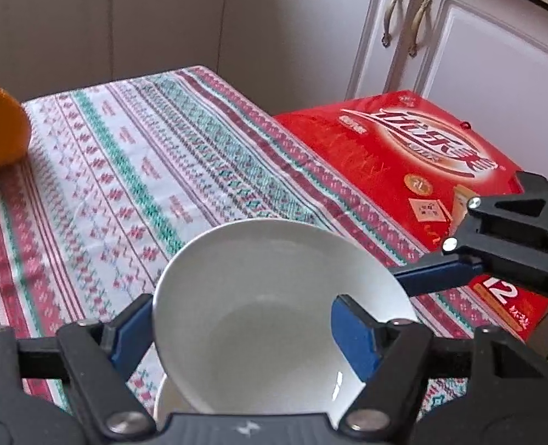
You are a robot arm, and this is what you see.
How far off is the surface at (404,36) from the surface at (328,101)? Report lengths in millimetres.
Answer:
Estimated: 291 mm.
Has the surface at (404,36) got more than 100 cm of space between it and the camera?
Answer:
No
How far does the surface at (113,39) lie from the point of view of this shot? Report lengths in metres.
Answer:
1.00 m or so.
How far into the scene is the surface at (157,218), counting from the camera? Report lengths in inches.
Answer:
It's about 15 in away.
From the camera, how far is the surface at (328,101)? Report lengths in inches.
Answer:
40 in, roughly.
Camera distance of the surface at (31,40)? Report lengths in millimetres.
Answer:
Approximately 838 mm.
